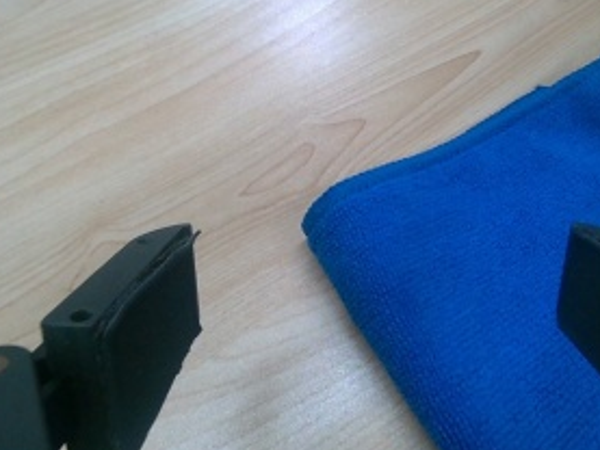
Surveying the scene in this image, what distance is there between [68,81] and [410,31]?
0.536 ft

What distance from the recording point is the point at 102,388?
67 mm

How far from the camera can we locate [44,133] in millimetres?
205

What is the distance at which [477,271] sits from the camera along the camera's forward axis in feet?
0.50

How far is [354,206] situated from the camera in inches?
6.07

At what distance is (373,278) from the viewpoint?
0.481ft

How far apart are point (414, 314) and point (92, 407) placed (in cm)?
9.9

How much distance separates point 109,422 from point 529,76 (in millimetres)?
216

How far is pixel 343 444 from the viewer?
5.39 inches

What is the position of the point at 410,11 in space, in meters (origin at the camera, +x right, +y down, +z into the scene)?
(0.056, -0.109, 0.235)

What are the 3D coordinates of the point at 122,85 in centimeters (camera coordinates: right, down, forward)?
(-8.0, -6.3, 21.7)

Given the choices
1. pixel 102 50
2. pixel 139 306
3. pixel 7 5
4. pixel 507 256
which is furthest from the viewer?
pixel 7 5

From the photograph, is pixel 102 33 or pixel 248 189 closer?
pixel 248 189

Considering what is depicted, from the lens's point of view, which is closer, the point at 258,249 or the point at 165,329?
the point at 165,329

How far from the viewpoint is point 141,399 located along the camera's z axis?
3.03 inches

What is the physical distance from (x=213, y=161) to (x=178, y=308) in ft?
0.36

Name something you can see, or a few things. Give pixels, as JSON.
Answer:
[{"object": "blue cloth", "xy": [562, 278]}]

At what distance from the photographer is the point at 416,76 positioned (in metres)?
0.21
